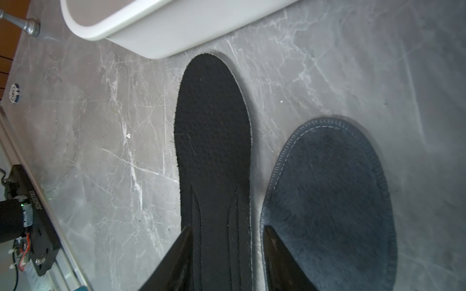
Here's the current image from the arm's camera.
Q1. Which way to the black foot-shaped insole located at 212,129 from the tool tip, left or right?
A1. left

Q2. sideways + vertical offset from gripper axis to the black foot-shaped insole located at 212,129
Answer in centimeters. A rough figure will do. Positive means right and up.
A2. (-2, 3)

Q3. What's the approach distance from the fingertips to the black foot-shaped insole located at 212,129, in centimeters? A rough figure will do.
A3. 8

